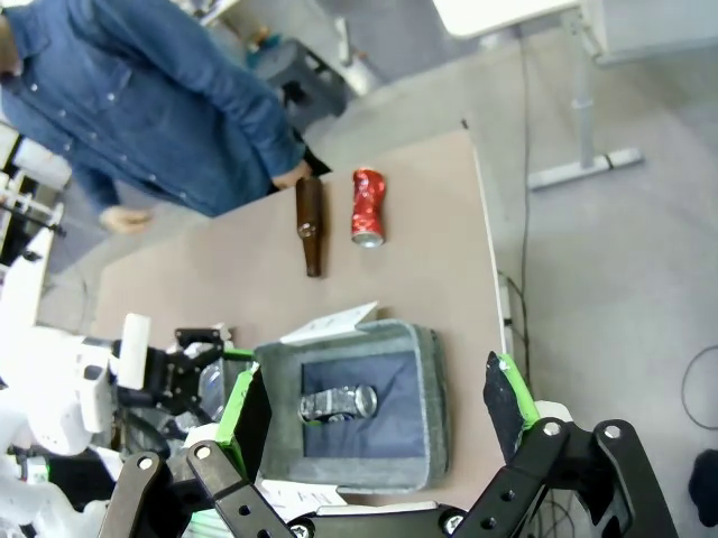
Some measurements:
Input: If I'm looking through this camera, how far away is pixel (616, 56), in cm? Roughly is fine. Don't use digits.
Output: One hundred forty centimetres
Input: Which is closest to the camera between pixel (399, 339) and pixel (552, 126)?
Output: Pixel (399, 339)
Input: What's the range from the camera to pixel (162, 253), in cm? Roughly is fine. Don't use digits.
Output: One hundred one centimetres
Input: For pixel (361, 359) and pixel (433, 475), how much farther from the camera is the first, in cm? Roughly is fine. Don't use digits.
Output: Seventeen centimetres
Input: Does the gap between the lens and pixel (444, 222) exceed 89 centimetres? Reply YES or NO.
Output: NO
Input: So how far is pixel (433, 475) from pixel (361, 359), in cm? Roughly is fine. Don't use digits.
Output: Twenty-two centimetres
